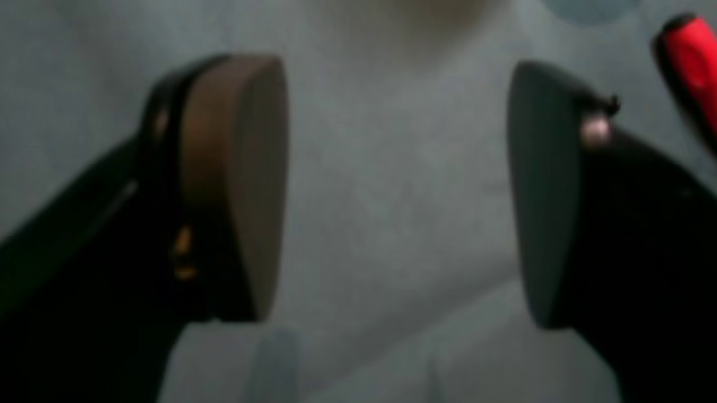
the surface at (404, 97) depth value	22.2 centimeters
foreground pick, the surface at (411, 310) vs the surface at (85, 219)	the surface at (85, 219)
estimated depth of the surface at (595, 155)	7.9 centimeters
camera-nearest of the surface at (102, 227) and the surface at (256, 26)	the surface at (102, 227)
